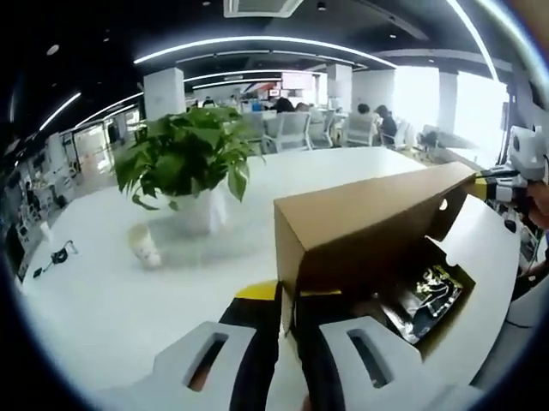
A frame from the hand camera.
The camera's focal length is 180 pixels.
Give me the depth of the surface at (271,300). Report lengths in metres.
0.082 m.
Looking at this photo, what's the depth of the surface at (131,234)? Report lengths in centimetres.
30.2 cm.
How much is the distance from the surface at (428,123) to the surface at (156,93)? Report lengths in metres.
7.279 m.
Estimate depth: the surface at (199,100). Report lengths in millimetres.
5053 mm.
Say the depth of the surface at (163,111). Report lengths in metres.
3.705 m.
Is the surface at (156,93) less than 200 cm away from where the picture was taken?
No.
